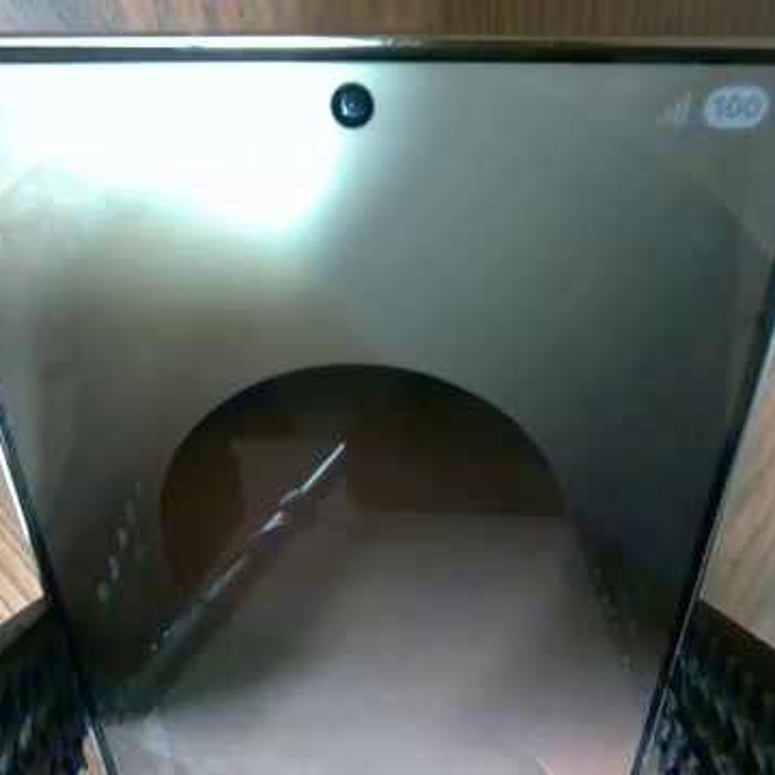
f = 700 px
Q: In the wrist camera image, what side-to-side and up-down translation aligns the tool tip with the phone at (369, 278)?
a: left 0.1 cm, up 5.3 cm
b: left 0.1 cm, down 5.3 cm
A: a
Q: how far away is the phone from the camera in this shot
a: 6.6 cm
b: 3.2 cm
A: a
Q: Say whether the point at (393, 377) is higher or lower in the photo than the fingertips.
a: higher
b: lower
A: a
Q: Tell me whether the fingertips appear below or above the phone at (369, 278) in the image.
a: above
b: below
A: b
